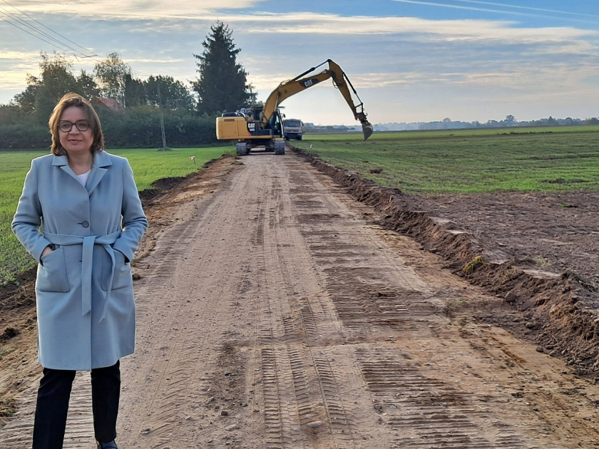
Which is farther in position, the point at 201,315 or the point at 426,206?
the point at 426,206

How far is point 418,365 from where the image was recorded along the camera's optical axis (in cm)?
501

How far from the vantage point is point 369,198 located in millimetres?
15762

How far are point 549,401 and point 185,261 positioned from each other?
561 cm

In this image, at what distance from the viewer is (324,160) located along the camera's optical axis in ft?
103

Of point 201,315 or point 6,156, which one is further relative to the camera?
point 6,156

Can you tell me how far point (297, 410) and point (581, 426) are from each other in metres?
1.72

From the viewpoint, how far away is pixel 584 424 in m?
4.00

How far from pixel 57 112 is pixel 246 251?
6.12 m

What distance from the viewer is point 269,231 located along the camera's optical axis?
1124 centimetres

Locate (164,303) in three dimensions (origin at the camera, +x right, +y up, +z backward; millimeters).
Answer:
(-1338, -790, -6851)

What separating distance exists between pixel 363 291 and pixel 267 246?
2.95 m

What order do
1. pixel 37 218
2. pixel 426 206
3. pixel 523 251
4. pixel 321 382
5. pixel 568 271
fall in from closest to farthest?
1. pixel 37 218
2. pixel 321 382
3. pixel 568 271
4. pixel 523 251
5. pixel 426 206

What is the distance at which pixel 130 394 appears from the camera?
462 cm

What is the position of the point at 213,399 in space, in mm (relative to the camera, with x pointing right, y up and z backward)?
(-558, -1142, -4480)

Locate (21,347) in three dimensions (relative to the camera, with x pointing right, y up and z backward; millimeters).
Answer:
(-2321, -1031, -5842)

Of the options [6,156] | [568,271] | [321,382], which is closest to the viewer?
[321,382]

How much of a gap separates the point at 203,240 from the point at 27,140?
6558 centimetres

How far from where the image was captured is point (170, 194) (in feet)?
60.9

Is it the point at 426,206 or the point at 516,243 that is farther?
the point at 426,206

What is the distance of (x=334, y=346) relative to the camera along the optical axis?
17.9 feet

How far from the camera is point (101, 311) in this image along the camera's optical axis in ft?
11.3

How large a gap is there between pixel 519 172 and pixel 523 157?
12.0 metres
